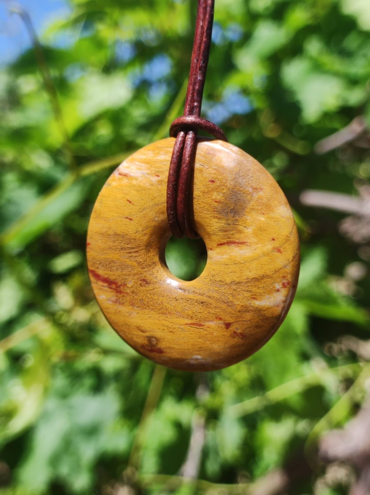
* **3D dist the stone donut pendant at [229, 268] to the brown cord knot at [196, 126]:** 1 inch
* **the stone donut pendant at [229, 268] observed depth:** 4 inches
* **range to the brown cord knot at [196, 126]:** 4 inches
